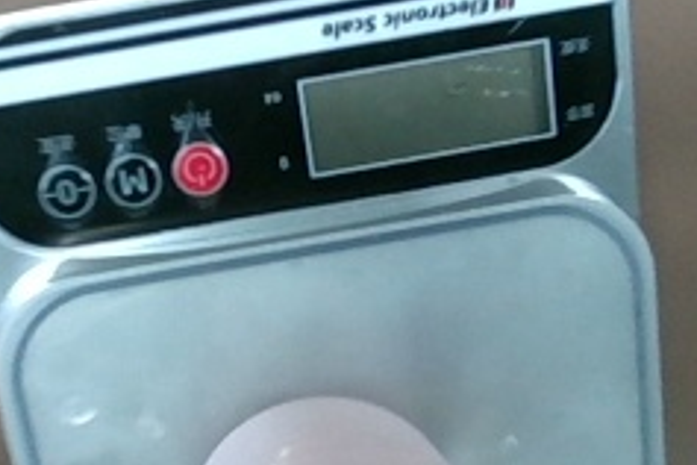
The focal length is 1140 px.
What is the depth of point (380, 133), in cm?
24.6
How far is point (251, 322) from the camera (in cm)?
24.4
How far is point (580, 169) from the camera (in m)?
0.249
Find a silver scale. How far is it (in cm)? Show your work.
Position in the image: (322, 178)
Edge pixels: (6, 429), (655, 320)
Span in pixels = √((655 - 6)² + (429 - 320)²) = 658 px
Physical span ≈ 14.2 cm
Distance = focal length · physical span / span in pixels = 1140 · 14.2 / 658 = 24.6 cm
